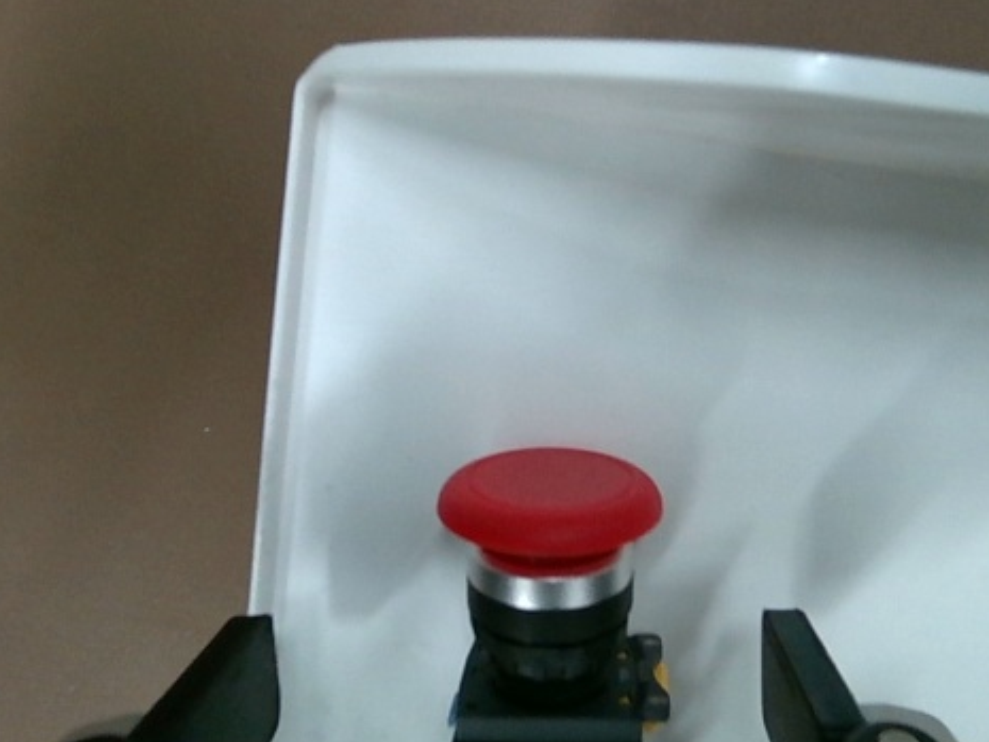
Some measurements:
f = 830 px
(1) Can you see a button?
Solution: yes
